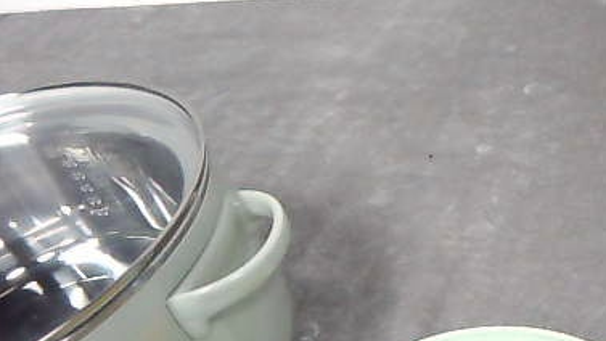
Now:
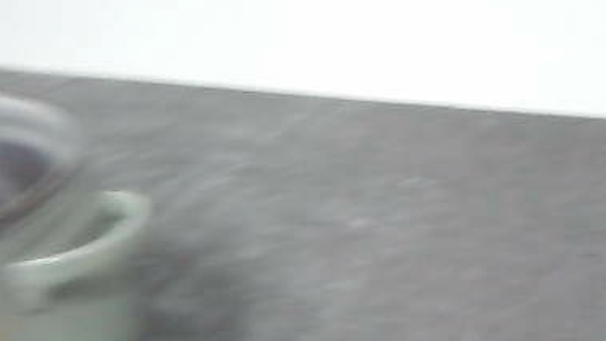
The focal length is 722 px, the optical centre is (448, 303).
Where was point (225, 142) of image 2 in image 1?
[324, 65]
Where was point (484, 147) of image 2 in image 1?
out of view
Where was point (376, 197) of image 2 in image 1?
[497, 113]
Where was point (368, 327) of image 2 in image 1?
[519, 277]
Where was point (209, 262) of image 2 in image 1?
[338, 216]
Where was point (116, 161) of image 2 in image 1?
[219, 104]
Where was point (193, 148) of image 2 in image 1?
[293, 77]
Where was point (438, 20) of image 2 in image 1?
out of view
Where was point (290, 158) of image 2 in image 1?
[395, 76]
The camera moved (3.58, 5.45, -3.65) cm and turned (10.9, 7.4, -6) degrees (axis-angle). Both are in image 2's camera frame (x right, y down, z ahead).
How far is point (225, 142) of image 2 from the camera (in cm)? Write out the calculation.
Same point in image 1: (324, 65)
Lens distortion: small
Corrected for the turn = (324, 65) rotated by (-10.9, -7.4, 6) degrees = (252, 189)
Parallax in y = 189 - 142 = 47 px
Pixels from centre = 189 - 303 = -114 px
Depth = (focal length · move down - pixels from centre · move ahead) / parallax = (722 · 5.45 - (-114) · (-3.65)) / 47 = (3934.9 - 416.1) / 47 = 3518.8 / 47 = 74.9 cm
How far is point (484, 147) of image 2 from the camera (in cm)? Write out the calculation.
Same point in image 1: out of view, so can't triangulate
Depth ≈ 71.8 cm
